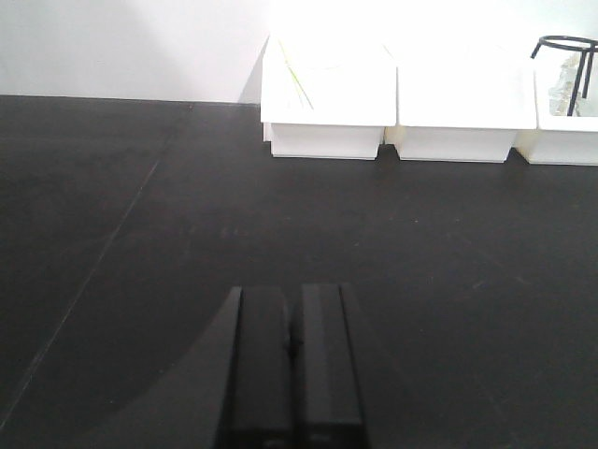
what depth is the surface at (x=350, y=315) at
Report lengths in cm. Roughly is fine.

10

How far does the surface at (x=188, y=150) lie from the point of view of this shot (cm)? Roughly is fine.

58

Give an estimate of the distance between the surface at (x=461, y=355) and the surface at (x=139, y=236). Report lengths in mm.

282

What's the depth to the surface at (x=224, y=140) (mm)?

611

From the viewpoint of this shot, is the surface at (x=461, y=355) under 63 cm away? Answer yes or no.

yes

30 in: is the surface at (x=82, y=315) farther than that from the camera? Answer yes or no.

no

